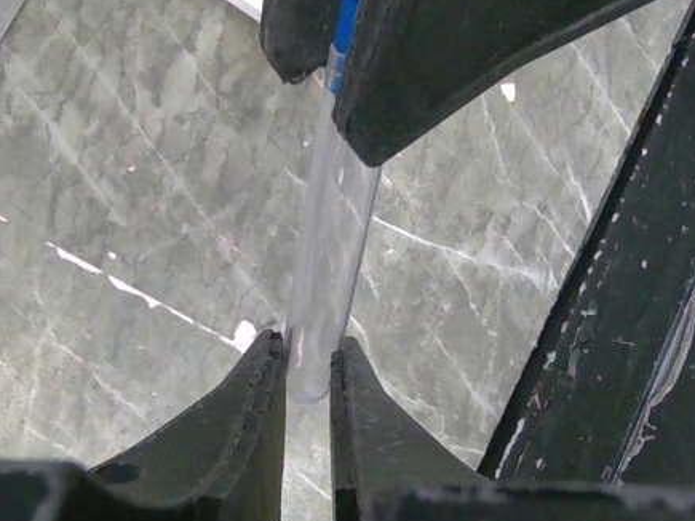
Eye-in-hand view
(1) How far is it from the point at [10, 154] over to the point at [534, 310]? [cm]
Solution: 24.6cm
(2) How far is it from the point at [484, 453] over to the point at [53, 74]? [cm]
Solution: 25.4cm
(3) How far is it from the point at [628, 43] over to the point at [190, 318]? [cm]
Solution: 26.8cm
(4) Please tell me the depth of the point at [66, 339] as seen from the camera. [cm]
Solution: 27.3cm
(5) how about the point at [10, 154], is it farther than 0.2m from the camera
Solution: Yes
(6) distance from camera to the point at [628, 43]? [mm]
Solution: 367mm
